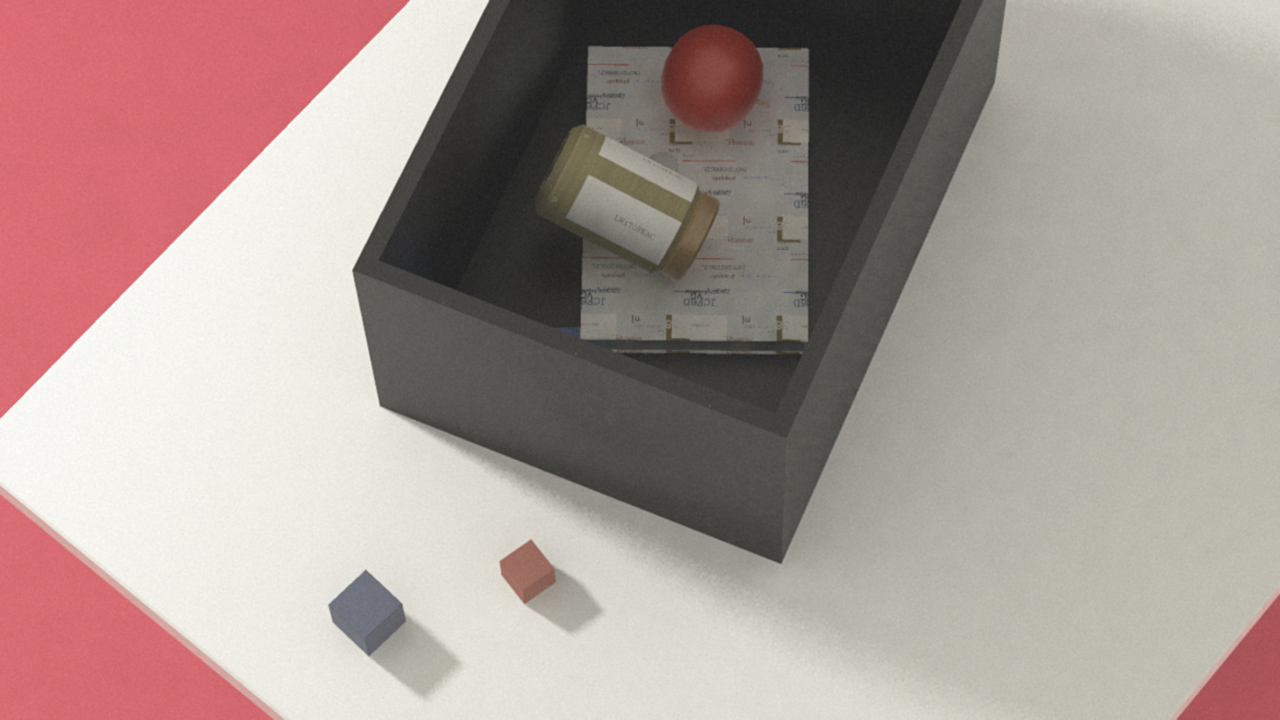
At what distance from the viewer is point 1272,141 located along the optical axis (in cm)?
272.1

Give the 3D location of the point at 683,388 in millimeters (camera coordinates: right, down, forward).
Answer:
(27, 18, 2412)

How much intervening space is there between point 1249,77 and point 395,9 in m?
1.057

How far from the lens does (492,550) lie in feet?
8.549

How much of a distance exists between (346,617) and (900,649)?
37.1cm

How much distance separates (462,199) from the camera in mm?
2604

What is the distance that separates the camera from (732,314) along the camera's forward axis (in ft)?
8.678

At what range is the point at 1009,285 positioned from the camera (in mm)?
2679

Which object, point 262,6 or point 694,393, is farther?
point 262,6

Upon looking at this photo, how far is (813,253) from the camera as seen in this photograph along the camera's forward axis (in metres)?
2.689

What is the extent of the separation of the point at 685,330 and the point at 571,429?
0.145 meters

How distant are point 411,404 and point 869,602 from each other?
34.0 cm

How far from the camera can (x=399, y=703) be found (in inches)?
100.88

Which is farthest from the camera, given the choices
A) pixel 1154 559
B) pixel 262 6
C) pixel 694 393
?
pixel 262 6

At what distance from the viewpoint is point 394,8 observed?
3.558 meters

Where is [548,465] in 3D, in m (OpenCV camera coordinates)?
(-0.062, 0.072, 2.615)

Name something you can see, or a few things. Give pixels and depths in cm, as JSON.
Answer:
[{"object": "book", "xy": [747, 231], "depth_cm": 267.1}, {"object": "cube", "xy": [367, 612], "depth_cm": 255.2}]
